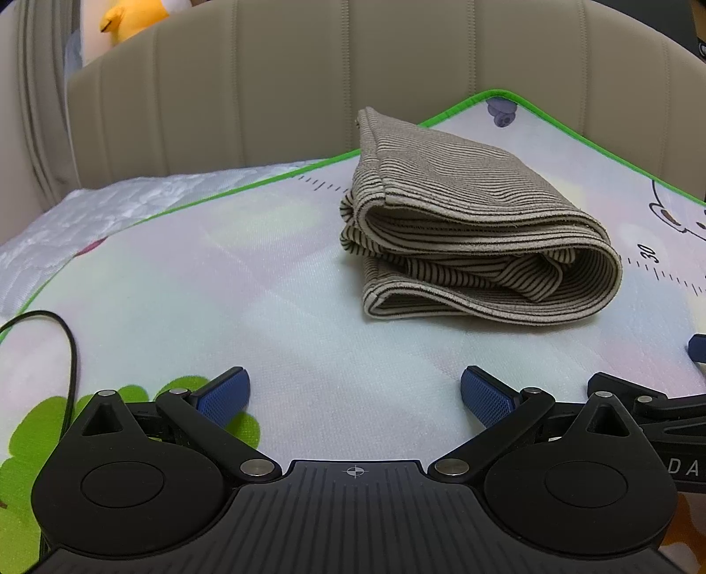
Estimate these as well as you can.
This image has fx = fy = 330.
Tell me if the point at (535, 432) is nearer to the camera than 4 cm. No
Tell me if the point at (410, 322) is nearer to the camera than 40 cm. Yes
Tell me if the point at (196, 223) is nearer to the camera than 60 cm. Yes
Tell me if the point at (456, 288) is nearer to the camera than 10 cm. No
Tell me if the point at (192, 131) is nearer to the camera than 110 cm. Yes
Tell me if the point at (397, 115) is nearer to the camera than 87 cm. Yes
